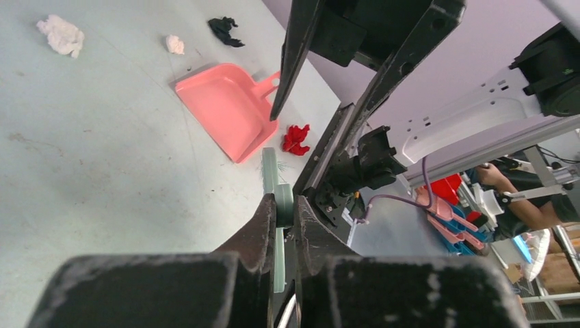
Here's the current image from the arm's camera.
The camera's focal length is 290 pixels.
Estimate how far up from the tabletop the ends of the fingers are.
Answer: around 22.3 cm
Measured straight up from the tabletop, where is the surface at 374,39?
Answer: around 26.8 cm
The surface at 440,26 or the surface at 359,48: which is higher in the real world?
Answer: the surface at 440,26
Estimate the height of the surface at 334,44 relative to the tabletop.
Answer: around 23.9 cm
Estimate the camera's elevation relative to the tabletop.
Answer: around 32.4 cm
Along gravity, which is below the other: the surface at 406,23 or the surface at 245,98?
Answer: the surface at 245,98
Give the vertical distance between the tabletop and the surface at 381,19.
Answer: around 28.1 cm
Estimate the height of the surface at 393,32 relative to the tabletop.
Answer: around 28.2 cm
